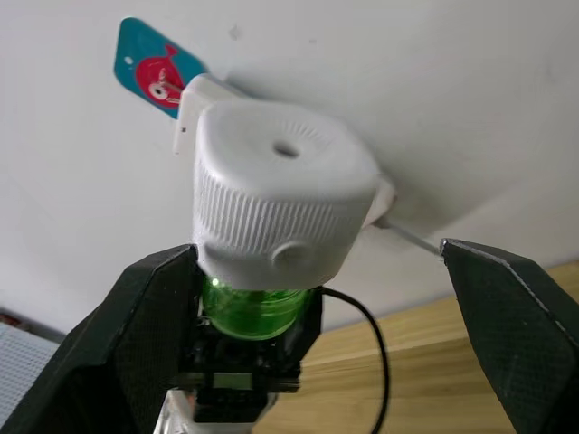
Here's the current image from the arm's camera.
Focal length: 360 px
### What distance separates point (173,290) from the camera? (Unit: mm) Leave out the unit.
82

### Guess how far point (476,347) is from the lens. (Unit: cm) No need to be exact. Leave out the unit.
9

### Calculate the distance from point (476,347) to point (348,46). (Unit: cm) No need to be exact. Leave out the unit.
22

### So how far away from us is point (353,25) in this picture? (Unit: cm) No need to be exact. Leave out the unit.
23

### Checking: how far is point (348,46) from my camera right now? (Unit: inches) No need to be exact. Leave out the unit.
10

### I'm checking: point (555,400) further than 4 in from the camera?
No

